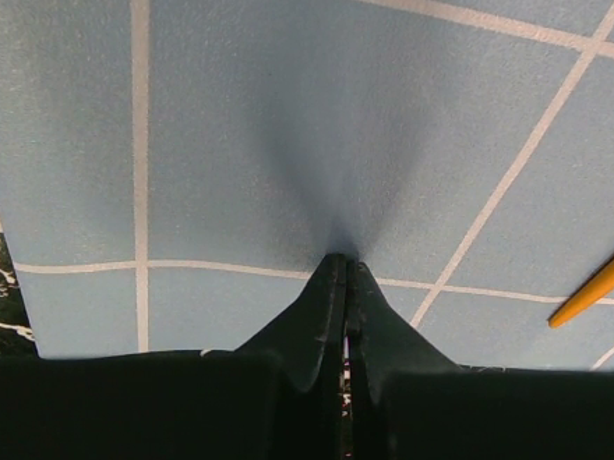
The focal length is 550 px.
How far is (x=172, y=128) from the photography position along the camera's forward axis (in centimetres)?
11.2

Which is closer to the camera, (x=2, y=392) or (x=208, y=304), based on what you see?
(x=2, y=392)

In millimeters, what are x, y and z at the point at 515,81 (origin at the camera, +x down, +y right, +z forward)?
(-30, 42, 104)

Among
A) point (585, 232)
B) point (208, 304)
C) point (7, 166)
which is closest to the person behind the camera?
point (7, 166)

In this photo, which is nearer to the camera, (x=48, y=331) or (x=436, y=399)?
(x=436, y=399)

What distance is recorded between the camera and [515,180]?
0.412 ft

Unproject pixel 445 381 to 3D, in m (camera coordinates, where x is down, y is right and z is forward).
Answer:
(0.009, 0.009, 0.033)

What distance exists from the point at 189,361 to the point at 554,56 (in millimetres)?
94

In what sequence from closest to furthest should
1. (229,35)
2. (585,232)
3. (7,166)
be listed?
(229,35) < (7,166) < (585,232)

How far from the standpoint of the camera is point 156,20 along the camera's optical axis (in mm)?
94

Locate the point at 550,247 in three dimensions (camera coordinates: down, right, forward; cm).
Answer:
(0.5, 6.7, 14.5)

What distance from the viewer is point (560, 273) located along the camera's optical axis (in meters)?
0.15

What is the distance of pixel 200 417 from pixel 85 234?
113mm

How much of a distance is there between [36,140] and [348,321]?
0.07 meters

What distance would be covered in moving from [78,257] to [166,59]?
2.54 inches

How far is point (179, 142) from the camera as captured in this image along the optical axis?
11.5cm

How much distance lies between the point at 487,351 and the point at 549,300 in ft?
0.11

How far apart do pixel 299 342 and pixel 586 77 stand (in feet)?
0.25

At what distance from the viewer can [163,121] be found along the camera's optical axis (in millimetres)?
111

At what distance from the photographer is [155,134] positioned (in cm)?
11.3

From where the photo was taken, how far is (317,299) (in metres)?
0.11

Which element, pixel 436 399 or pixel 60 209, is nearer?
pixel 436 399

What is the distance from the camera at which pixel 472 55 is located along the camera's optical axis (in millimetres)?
100
